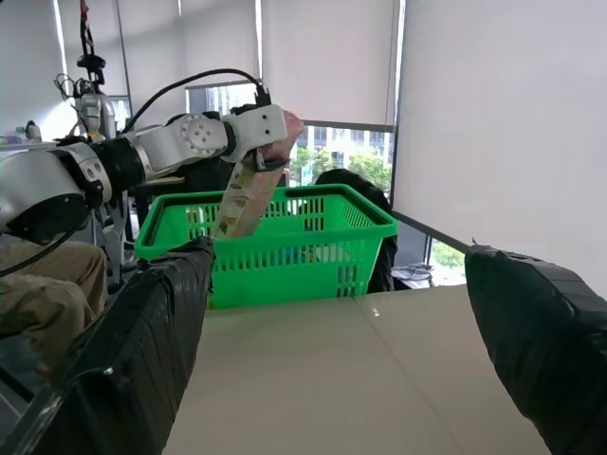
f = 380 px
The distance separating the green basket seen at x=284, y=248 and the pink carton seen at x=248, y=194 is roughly 9.5 centimetres.
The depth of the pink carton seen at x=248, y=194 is 55.4 centimetres.
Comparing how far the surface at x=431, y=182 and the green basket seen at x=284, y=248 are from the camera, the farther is the surface at x=431, y=182.
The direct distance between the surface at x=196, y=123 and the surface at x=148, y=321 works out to 39.0 centimetres.
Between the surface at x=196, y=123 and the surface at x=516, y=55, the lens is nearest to the surface at x=196, y=123.
